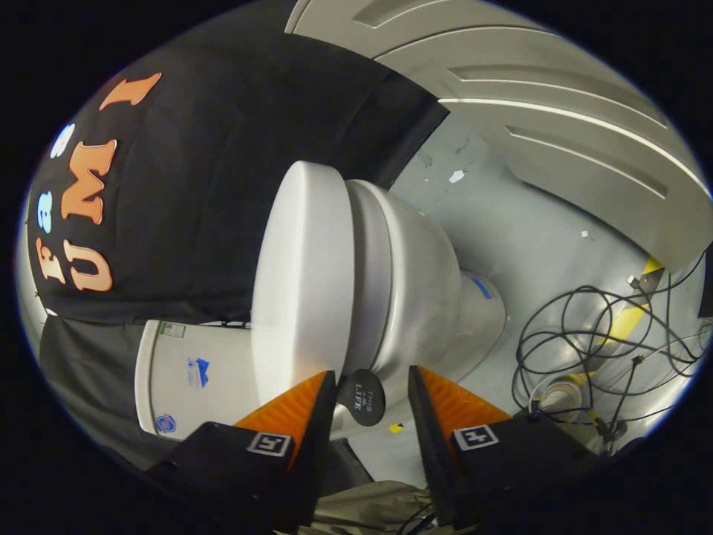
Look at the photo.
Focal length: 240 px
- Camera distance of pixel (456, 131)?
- 54 cm.
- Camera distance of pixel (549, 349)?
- 32 cm.
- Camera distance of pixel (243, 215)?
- 77 cm.
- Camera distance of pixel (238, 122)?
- 52 cm.
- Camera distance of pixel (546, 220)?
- 37 cm.
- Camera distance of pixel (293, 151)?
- 67 cm.
